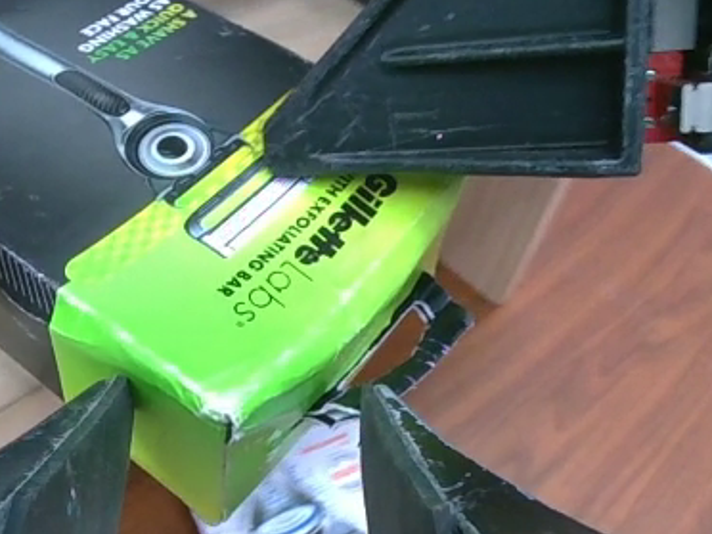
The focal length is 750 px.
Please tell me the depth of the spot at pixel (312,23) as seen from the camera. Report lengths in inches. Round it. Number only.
12
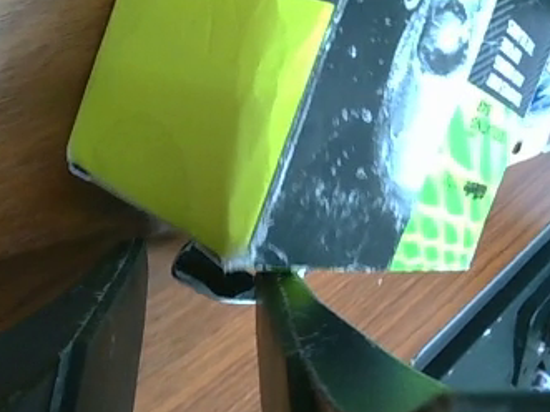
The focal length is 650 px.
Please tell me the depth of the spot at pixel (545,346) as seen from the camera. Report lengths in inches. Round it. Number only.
19
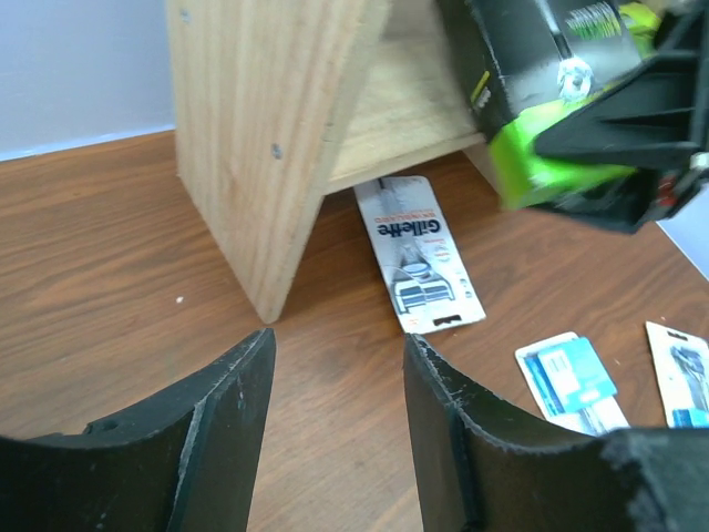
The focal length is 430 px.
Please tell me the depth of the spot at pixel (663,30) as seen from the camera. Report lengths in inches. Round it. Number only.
12
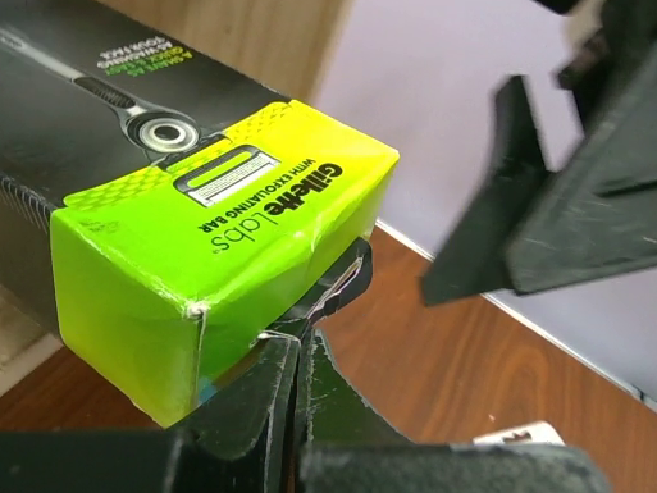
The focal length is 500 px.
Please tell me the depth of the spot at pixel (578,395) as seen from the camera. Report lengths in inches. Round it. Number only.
21
